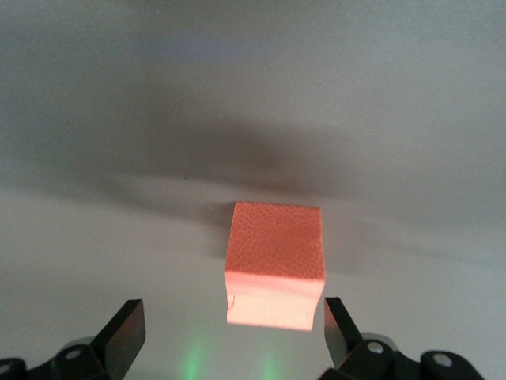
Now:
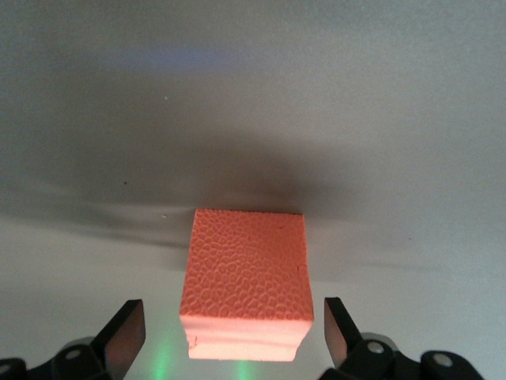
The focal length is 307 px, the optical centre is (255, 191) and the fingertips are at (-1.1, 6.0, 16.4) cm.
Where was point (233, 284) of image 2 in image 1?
[264, 253]
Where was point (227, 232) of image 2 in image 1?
[259, 218]
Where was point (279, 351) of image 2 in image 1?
[299, 316]
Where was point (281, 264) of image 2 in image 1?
[301, 241]
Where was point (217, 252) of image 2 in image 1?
[251, 231]
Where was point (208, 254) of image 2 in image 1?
[245, 232]
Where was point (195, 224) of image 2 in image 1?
[235, 212]
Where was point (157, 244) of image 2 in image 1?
[204, 232]
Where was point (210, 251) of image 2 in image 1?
[247, 230]
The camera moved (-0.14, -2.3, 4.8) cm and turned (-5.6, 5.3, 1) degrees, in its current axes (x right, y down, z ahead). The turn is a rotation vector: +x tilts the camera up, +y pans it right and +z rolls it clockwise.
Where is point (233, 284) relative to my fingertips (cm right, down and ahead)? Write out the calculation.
Same point in image 1: (264, 253)
Lens distortion: small
Corrected for the turn = (264, 253) rotated by (5.6, -5.3, -1) degrees = (236, 222)
Shift in y = 222 - 284 = -62 px
Pixels from centre = 222 - 191 = 31 px
Depth = (focal length · move down - pixels from centre · move ahead) / shift = (307 · (-2.3) - 31 · 4.8) / (-62) = (-706.1 - 148.8) / (-62) = -854.9 / (-62) = 13.8 cm
Right of the camera = (x - centre x) · depth / focal length = (233 - 255) · 13.8 / 307 = -1.0 cm
Down from the camera = (y - centre y) · depth / focal length = (284 - 191) · 13.8 / 307 = 4.2 cm
From the fingertips = (right, down, depth) - fingertips = (-1.0, 4.2, 13.8) - (-1.1, 6.0, 16.4) = (0.1, -1.8, -2.6) cm
Between the fingers? no
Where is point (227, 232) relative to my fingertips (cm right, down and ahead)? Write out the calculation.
Same point in image 1: (259, 218)
Lens distortion: small
Corrected for the turn = (259, 218) rotated by (5.6, -5.3, -1) degrees = (231, 188)
Shift in y = 188 - 232 = -44 px
Pixels from centre = 188 - 191 = -3 px
Depth = (focal length · move down - pixels from centre · move ahead) / shift = (307 · (-2.3) - (-3) · 4.8) / (-44) = (-706.1 - (-14.4)) / (-44) = -691.7 / (-44) = 15.7 cm
Right of the camera = (x - centre x) · depth / focal length = (227 - 255) · 15.7 / 307 = -1.4 cm
Down from the camera = (y - centre y) · depth / focal length = (232 - 191) · 15.7 / 307 = 2.1 cm
From the fingertips = (right, down, depth) - fingertips = (-1.4, 2.1, 15.7) - (-1.1, 6.0, 16.4) = (-0.3, -3.9, -0.7) cm
Between the fingers? no
